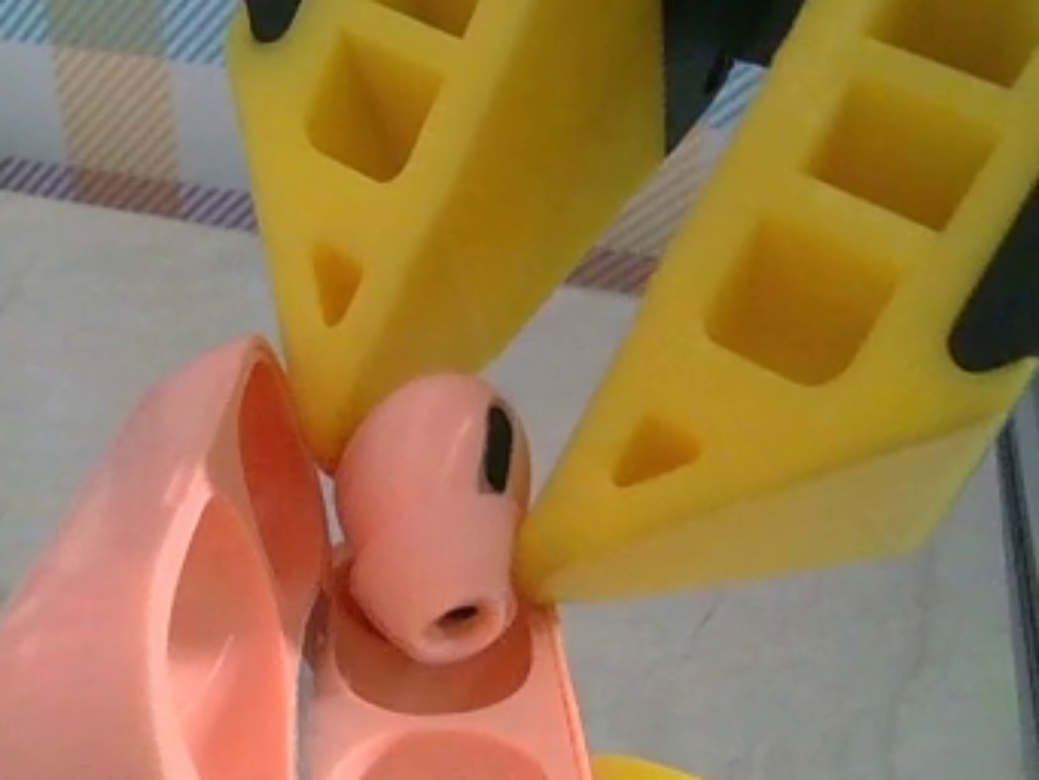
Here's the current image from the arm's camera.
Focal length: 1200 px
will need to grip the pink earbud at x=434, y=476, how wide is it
Around 1.4 cm.
